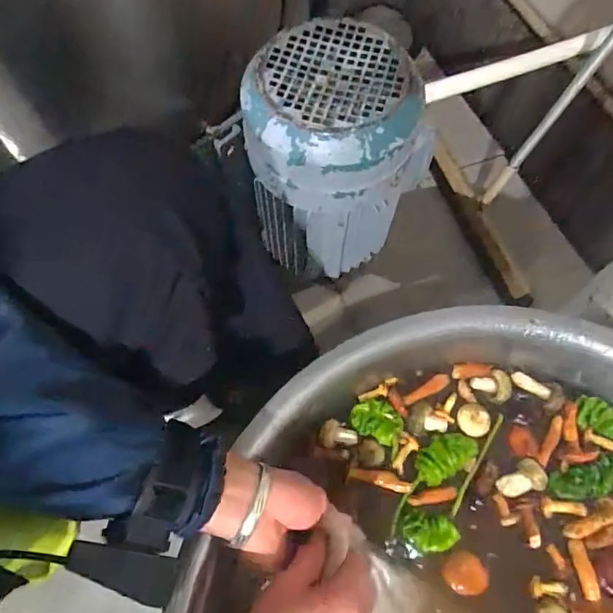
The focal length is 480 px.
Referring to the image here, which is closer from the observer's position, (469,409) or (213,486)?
(213,486)

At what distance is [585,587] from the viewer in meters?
0.419

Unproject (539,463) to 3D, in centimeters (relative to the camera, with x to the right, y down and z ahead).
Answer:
(22.1, 14.8, 45.9)

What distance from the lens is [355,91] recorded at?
1.382ft

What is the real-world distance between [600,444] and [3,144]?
2.137 feet

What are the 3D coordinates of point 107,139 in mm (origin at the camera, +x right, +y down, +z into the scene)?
(-204, -172, 498)

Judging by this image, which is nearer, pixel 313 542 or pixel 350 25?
pixel 313 542

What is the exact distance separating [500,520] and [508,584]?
5.1cm

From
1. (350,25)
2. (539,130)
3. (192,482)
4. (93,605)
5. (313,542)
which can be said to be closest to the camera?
(192,482)

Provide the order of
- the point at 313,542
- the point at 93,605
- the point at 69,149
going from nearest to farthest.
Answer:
the point at 313,542 < the point at 69,149 < the point at 93,605

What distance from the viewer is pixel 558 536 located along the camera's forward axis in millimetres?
435

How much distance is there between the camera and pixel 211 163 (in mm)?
518

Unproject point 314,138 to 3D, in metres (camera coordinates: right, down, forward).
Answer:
(0.006, -0.138, 0.399)

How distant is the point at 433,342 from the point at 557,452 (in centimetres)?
15.5

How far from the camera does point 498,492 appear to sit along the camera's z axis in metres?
0.449

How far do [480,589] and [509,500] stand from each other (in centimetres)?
8.0

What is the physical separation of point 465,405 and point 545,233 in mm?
570

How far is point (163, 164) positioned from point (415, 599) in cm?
48.1

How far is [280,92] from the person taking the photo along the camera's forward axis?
42.1 centimetres

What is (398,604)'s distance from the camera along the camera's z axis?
1.349ft

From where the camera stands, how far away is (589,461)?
0.456 m

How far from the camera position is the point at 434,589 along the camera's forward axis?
419 millimetres

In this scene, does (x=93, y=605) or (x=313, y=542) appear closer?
(x=313, y=542)
